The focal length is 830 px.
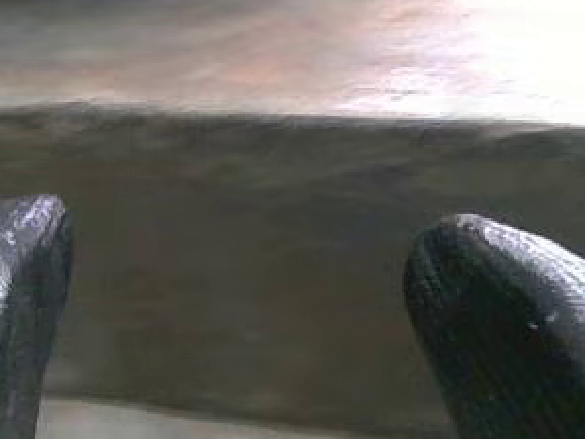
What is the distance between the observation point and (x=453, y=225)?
0.102 m

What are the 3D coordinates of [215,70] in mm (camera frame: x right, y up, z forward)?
(-14, 27, 146)

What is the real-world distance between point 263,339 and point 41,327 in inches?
3.02

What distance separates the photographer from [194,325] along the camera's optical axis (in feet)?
0.530

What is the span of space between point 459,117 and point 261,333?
5.7 cm

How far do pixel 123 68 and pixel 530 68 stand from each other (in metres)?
0.071

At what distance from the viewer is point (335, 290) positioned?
0.492 ft

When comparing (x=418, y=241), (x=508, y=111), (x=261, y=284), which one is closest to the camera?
(x=418, y=241)

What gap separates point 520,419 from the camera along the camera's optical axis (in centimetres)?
7.9

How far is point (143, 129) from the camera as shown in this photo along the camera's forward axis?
0.448 feet

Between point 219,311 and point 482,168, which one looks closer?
point 482,168

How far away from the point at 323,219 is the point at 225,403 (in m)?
0.055

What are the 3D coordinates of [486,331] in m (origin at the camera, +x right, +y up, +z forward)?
(0.019, -0.011, 0.087)

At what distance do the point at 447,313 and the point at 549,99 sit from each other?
50mm

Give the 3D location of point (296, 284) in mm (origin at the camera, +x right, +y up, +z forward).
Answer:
(0, -12, 151)

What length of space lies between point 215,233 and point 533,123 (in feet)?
0.181

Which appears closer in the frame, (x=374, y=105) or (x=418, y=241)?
(x=418, y=241)

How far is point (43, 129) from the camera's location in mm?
139

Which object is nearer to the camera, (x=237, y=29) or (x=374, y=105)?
(x=374, y=105)

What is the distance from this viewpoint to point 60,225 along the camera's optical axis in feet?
0.324

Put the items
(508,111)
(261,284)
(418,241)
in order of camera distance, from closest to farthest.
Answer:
(418,241)
(508,111)
(261,284)

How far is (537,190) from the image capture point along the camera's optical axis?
131 millimetres

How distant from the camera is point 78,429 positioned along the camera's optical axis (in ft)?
0.730
